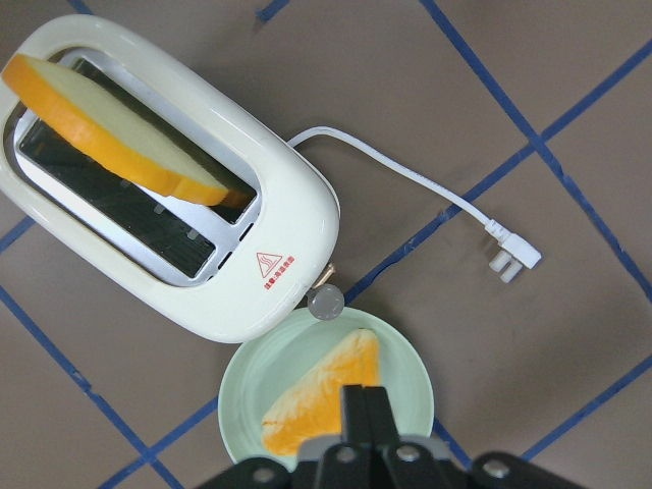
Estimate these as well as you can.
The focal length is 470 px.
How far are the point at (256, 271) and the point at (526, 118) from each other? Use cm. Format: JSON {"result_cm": 29.1}
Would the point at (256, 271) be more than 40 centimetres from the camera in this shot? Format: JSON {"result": false}
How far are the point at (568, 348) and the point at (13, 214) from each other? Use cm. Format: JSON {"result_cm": 52.6}
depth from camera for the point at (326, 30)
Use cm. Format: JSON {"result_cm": 41.3}
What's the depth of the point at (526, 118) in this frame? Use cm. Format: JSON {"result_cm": 42.0}
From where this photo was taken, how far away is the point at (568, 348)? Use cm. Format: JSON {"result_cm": 44.3}
